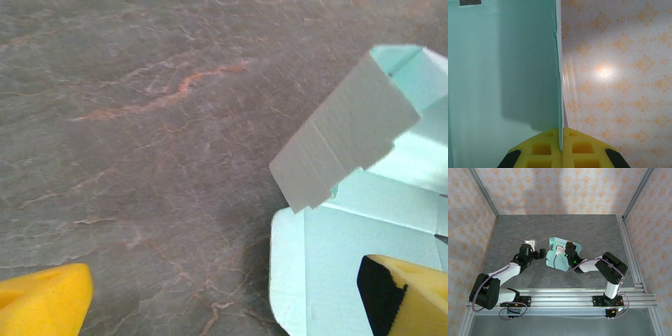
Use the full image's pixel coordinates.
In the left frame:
my fingertips and the paper box @ x=336, y=245: how far apart? Report lengths in m. Answer in a sentence.
The straight-line distance between the gripper tips and the paper box @ x=336, y=245 is 0.153 m.
